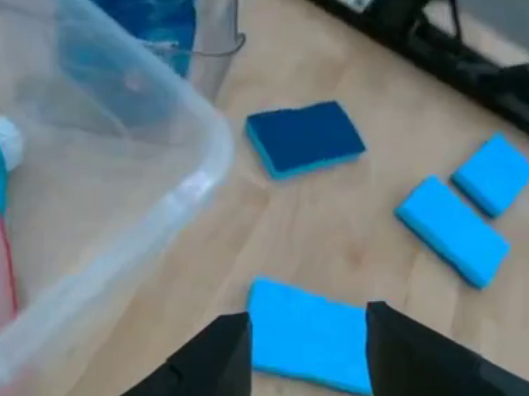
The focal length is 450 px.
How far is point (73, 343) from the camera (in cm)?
28.2
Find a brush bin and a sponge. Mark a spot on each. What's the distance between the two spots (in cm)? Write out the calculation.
Brush bin: at (63, 236), depth ≈ 31.2 cm
Sponge: at (310, 332), depth ≈ 32.0 cm
Gap in the image plane ≈ 18.5 cm
Depth gap = 32.0 - 31.2 = 0.8 cm
Straight-line distance = √(gap in the image plane² + depth gap²) = √(18.5² + 0.8²) = 18.5 cm
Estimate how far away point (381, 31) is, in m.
0.526
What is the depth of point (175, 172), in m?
0.365
